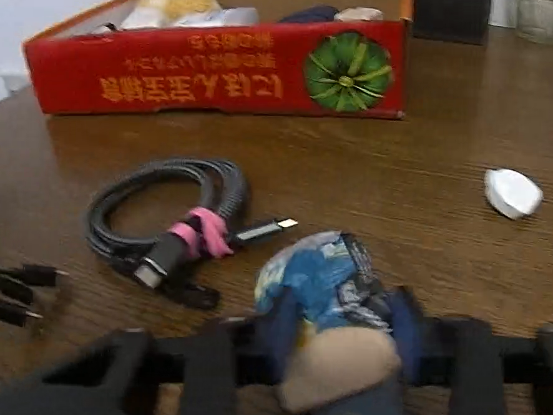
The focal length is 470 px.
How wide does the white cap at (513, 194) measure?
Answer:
3.2 centimeters
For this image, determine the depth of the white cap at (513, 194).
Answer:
22.5 centimeters
